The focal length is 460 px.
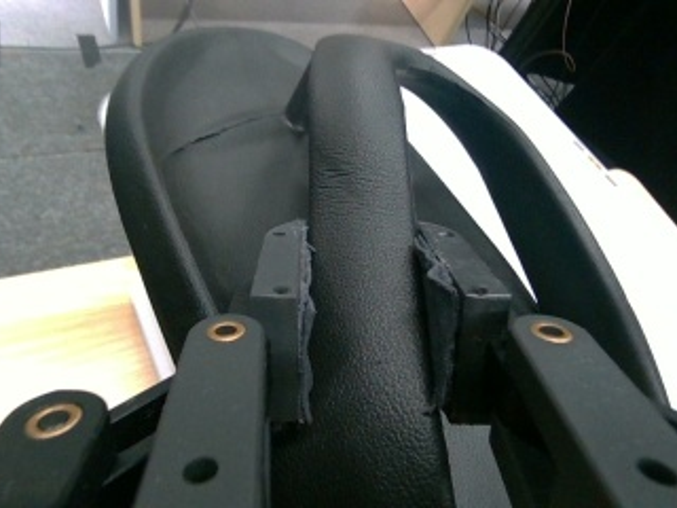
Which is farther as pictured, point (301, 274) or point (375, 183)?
point (375, 183)

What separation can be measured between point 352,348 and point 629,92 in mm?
1204

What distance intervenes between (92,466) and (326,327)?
0.157 ft

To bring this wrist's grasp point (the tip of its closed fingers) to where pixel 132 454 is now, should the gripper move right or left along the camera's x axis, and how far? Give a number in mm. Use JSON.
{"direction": "left", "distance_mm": 33}

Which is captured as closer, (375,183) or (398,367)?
(398,367)

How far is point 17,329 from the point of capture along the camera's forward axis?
0.284 metres

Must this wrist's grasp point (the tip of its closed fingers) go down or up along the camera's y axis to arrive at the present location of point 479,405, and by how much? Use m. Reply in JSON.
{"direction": "down", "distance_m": 0.025}

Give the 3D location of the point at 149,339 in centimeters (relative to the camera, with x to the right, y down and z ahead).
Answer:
(-12.5, 5.7, 29.7)

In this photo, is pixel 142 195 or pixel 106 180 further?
pixel 106 180

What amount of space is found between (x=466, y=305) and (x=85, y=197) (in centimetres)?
114.8

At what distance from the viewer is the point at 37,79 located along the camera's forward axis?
1173mm

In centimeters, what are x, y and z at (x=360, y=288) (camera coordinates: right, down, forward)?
(0.4, 0.7, 9.5)

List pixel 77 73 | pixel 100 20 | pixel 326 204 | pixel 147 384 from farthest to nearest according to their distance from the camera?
pixel 100 20
pixel 77 73
pixel 147 384
pixel 326 204

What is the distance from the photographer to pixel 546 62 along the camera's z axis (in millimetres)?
1171

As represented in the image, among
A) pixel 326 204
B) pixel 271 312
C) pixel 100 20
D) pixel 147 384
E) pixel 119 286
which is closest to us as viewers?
pixel 271 312

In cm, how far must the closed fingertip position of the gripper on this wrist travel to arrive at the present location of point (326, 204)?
1.5

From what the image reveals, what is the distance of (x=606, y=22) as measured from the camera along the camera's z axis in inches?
40.71

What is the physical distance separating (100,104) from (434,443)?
1364 mm

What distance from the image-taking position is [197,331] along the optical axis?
0.237 ft

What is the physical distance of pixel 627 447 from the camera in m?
0.054

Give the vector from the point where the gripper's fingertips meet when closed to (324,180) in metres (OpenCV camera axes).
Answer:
(-0.007, -0.020, 0.004)

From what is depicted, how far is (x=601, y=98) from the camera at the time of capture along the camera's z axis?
1094mm

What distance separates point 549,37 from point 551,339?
1.290 meters

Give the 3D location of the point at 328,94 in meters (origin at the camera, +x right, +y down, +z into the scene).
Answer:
(-0.003, -0.051, 0.145)

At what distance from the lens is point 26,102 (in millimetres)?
1124

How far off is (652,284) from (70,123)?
1279 mm

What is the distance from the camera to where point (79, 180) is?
41.58 inches
